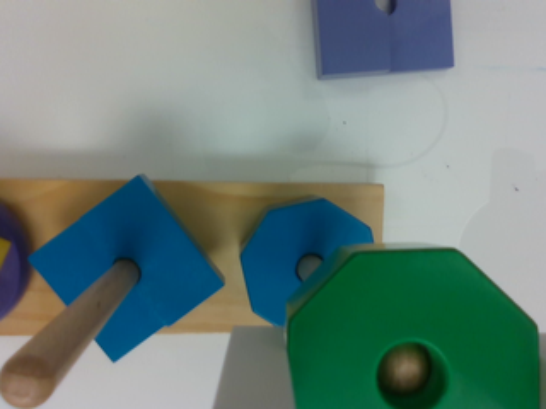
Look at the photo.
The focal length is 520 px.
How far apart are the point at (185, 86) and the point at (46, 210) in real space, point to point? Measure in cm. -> 10.4 cm
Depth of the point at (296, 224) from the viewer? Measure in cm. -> 26.7 cm
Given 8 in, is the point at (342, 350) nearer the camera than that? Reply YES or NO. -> YES
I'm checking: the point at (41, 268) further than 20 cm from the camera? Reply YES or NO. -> YES
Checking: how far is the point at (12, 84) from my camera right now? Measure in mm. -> 300 mm
